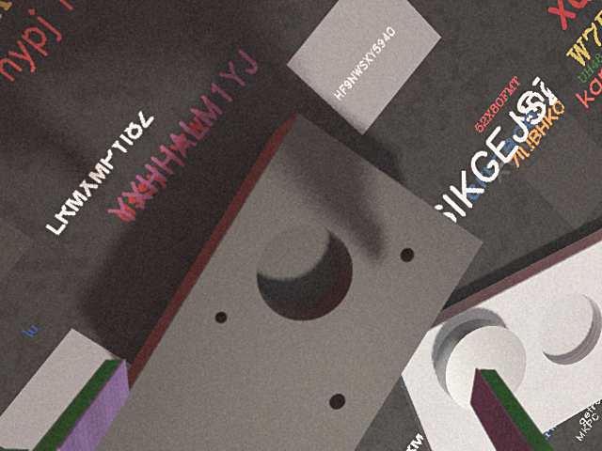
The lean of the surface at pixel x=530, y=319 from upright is 90 degrees.
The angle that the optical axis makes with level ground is 76 degrees.
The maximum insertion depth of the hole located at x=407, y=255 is 7 mm.
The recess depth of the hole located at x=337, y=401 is 4 mm.
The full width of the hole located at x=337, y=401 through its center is 6 mm.
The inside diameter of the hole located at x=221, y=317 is 4 mm.
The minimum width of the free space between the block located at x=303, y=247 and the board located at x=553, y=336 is 18 mm.
